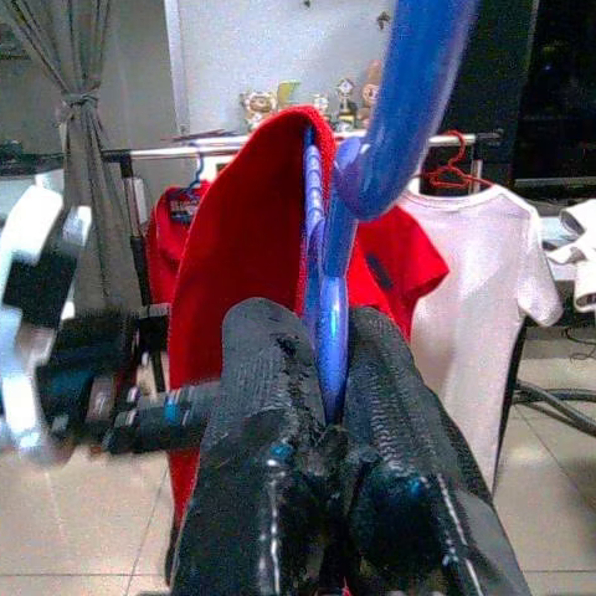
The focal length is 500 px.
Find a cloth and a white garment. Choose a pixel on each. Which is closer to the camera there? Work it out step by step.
Cloth: pixel (245, 253), depth ≈ 22.4 cm
White garment: pixel (484, 232), depth ≈ 97.4 cm
Depths: 22.4 < 97.4
Answer: cloth
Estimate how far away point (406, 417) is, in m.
0.06
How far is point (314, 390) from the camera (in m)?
0.07
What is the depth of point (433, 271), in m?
0.91
